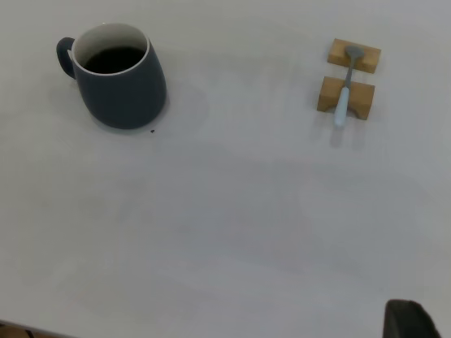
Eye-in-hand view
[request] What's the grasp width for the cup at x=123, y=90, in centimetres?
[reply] 8.7cm
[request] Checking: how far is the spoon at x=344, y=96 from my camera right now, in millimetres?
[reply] 549mm
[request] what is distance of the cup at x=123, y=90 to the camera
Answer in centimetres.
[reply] 51.0cm
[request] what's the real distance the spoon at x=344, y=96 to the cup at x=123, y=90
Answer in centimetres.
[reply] 23.7cm
